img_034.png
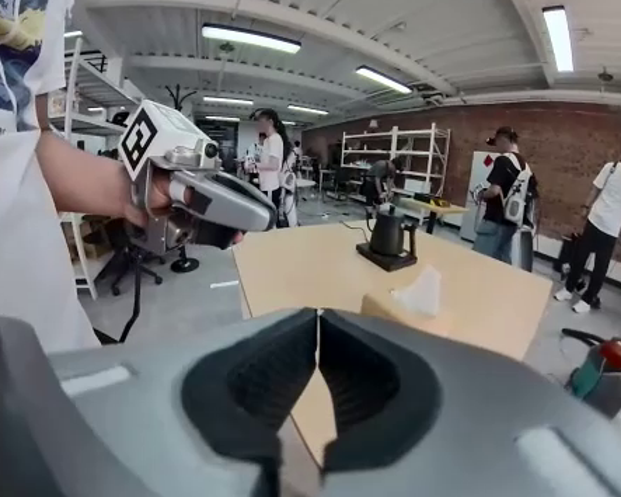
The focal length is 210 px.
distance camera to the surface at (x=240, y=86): 13.0 ft
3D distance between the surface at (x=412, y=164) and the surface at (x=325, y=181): 7.9 ft
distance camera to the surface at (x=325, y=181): 18.6 ft
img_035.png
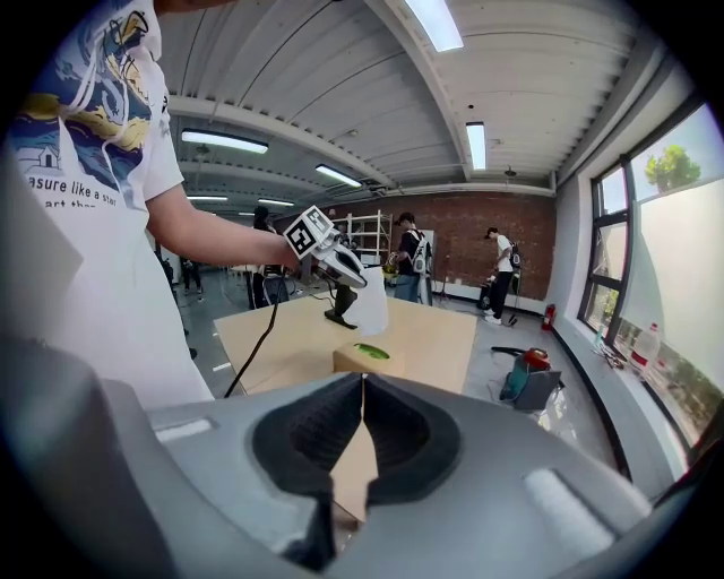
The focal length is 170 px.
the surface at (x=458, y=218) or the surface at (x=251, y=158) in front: the surface at (x=251, y=158)
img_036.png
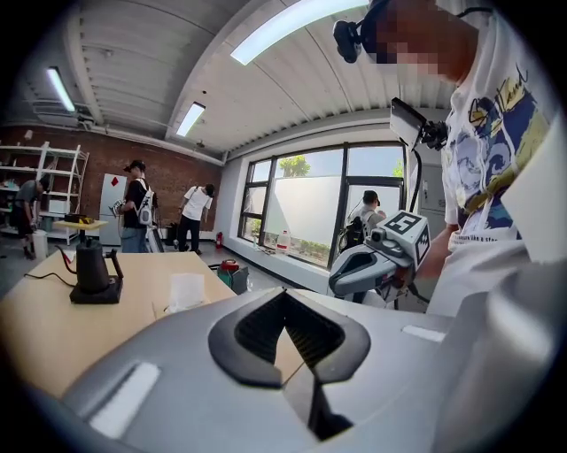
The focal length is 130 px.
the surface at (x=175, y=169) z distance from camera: 9.5 ft
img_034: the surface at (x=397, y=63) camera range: 7.3 ft
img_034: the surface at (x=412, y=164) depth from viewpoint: 13.9 ft
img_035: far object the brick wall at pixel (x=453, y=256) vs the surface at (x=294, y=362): the brick wall at pixel (x=453, y=256)
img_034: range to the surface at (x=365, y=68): 7.5 ft
